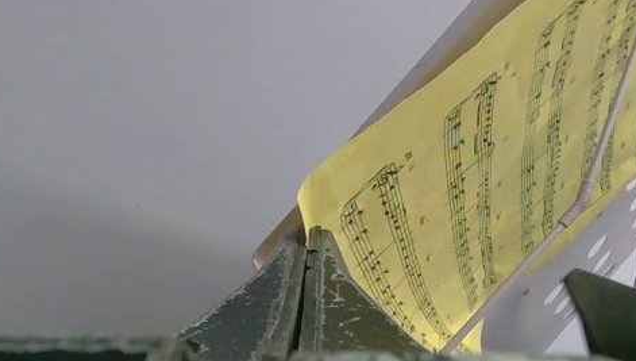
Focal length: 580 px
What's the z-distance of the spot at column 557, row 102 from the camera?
0.224 m
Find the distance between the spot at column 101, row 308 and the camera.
0.633 m
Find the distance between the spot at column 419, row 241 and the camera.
0.201 m
